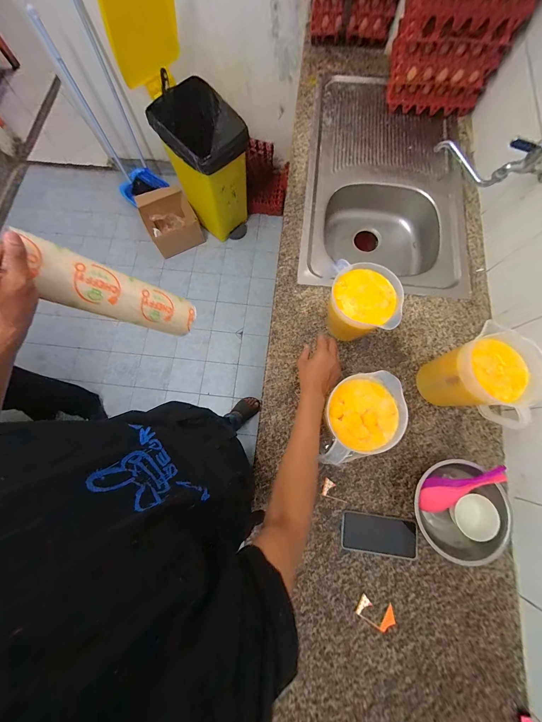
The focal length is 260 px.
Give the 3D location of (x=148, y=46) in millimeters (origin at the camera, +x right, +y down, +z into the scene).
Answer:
(-496, -1274, 1058)

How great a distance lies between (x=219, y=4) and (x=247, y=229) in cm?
90.2

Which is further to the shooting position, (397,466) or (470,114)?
(470,114)

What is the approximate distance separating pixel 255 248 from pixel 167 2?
100.3cm

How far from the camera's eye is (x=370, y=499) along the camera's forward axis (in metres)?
0.623

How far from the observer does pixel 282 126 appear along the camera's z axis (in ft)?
4.870

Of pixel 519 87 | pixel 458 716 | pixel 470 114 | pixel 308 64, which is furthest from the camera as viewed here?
pixel 308 64

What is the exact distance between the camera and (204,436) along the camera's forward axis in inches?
18.97

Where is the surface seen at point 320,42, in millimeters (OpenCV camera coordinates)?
(184, -1186, 974)

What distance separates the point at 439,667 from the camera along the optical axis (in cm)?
53.9

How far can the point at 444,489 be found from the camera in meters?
0.588

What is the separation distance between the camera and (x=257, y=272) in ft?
5.559

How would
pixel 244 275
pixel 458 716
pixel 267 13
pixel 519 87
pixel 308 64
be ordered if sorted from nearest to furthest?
pixel 458 716 → pixel 519 87 → pixel 308 64 → pixel 267 13 → pixel 244 275

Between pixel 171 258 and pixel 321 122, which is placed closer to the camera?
pixel 321 122

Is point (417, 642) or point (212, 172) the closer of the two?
point (417, 642)

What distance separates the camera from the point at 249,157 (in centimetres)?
148.8

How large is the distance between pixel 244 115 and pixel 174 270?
0.922m

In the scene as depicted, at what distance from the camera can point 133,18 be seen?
98.1 cm

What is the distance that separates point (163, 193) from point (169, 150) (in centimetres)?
49.0

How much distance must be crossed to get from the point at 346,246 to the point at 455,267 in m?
0.359

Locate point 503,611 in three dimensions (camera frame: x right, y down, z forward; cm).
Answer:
(50.6, 54.5, 56.8)

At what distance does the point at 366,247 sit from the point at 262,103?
107.7 cm

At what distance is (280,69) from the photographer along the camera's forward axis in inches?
48.57
